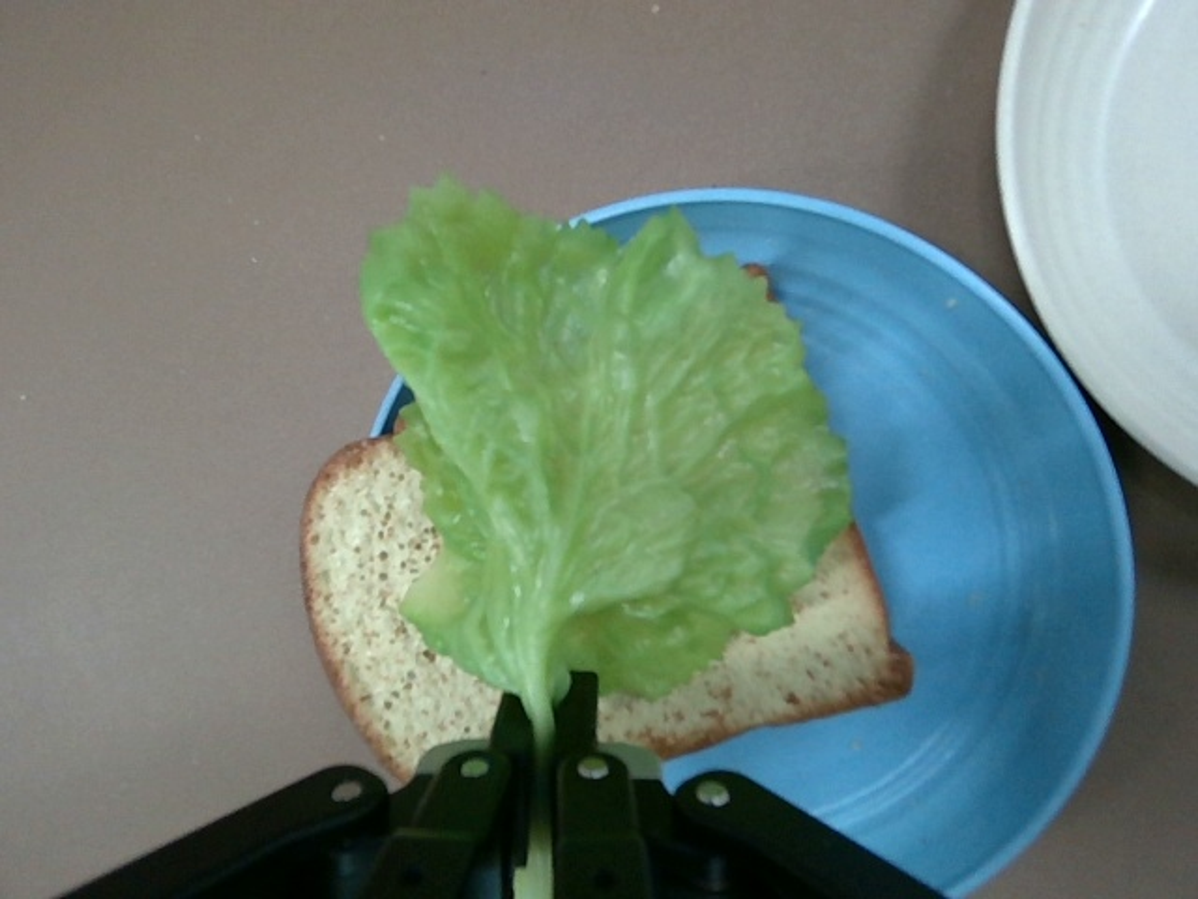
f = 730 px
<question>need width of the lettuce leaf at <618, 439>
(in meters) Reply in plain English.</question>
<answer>A gripper closing on the lettuce leaf at <618, 439> needs an opening of about 0.083 meters.</answer>
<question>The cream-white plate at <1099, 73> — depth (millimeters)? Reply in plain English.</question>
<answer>The distance from the camera to the cream-white plate at <1099, 73> is 168 millimeters.</answer>
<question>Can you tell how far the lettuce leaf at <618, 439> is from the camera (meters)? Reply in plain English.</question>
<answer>Along the camera's viewing axis, the lettuce leaf at <618, 439> is 0.131 meters out.</answer>
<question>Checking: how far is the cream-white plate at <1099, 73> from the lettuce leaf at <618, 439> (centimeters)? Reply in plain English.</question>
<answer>As the crow flies, the cream-white plate at <1099, 73> to the lettuce leaf at <618, 439> is 14.7 centimeters.</answer>
